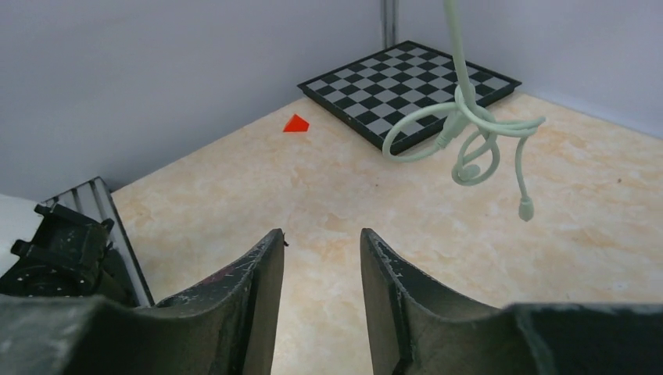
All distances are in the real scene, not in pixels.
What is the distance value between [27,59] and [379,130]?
533 mm

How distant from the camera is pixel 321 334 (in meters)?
0.362

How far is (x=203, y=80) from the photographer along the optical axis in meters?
0.640

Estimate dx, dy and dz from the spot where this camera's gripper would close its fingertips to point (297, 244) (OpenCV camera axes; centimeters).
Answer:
(-4.2, 5.3, 30.3)

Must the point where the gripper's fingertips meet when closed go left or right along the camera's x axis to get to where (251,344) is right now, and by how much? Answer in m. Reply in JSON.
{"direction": "left", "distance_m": 0.017}

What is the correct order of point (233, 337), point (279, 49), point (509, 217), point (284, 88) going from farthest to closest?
point (284, 88) → point (279, 49) → point (509, 217) → point (233, 337)

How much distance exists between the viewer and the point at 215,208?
52.2 cm

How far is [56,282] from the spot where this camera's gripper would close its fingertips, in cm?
29.6

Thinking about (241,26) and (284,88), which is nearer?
(241,26)

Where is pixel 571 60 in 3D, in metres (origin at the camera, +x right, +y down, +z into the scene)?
(0.413, -0.223, 0.576)

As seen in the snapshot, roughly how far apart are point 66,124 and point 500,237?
2.218 feet

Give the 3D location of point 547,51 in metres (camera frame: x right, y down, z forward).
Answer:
(0.387, -0.247, 0.598)

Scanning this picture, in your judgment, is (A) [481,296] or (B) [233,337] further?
(A) [481,296]

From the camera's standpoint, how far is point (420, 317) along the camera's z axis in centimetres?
6.2

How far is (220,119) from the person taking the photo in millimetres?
699

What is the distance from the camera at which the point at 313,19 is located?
0.713 metres

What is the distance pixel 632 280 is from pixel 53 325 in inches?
19.17

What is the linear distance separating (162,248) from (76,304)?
497 millimetres

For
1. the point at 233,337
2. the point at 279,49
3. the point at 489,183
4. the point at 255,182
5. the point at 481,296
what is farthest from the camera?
the point at 279,49

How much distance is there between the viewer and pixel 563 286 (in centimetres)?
36.4

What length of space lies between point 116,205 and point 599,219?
27.84 inches

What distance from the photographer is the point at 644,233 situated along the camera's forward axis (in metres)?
0.396

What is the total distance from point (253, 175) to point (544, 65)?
0.562m

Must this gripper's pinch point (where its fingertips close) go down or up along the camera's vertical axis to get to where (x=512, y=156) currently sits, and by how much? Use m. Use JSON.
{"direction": "up", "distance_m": 0.072}

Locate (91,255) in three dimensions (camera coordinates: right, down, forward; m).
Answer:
(-0.235, 0.064, 0.327)

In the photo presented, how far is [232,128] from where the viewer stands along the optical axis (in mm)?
725
